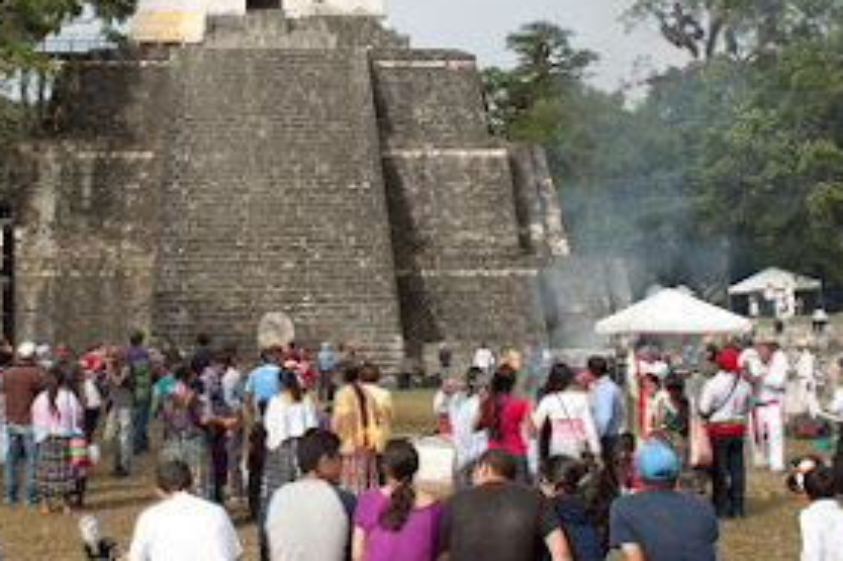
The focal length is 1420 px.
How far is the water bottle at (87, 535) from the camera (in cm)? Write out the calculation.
Edges: (83, 511), (96, 557)
Physical size ≈ 18.0 cm
Size in the image = √((96 − 83)² + (557 − 511)²) = 48 px
Depth = focal length × physical size ÷ size in the image = 1420 × 18.0 ÷ 48 = 532.5 cm
